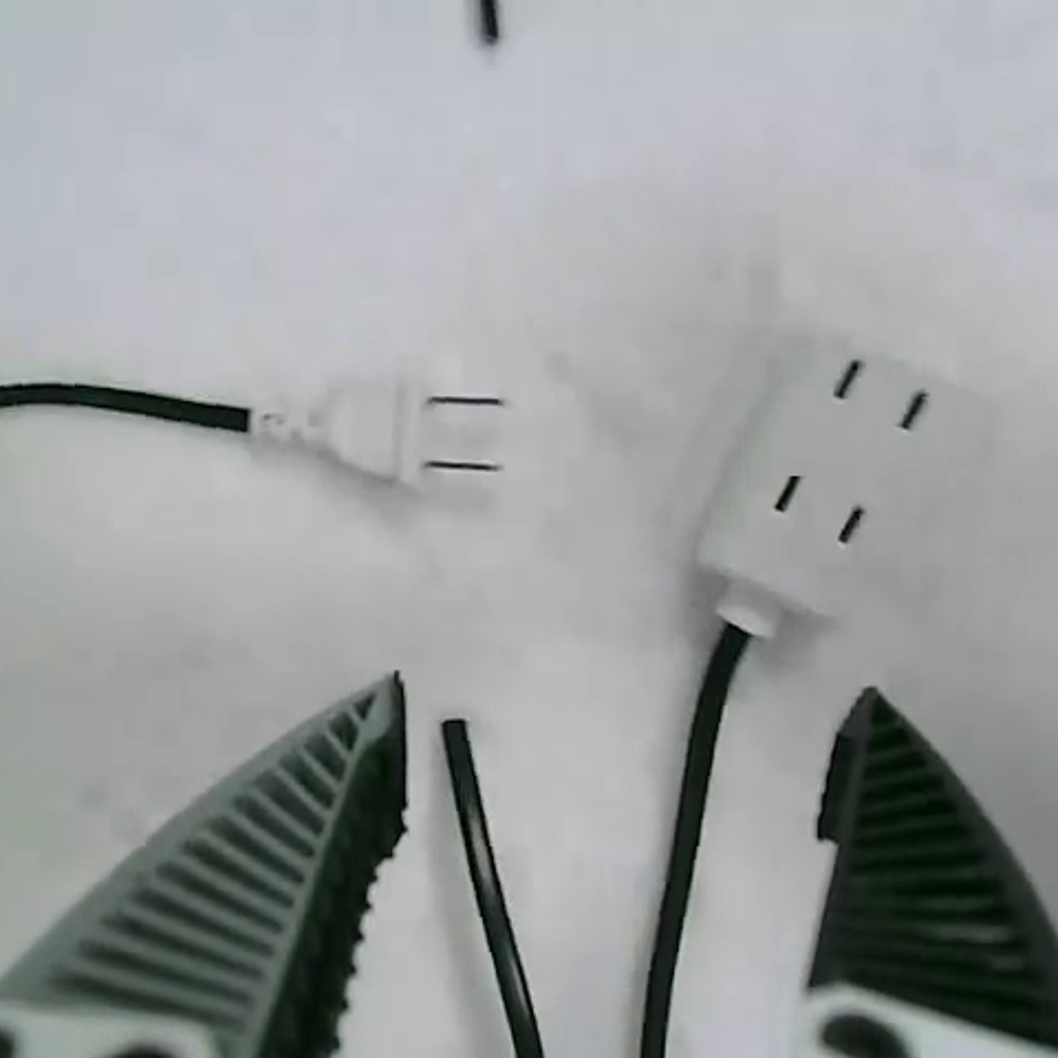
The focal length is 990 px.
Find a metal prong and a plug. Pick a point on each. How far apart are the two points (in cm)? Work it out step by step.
Metal prong: pixel (435, 463), depth ≈ 20.5 cm
Plug: pixel (856, 450), depth ≈ 19.2 cm
Difference across the image ≈ 8.1 cm
Depth difference = 20.5 - 19.2 = 1.3 cm
Straight-line distance = √(difference across the image² + depth difference²) = √(8.1² + 1.3²) = 8.2 cm
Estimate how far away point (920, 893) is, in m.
0.091
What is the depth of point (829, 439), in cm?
19.3
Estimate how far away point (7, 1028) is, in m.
0.073
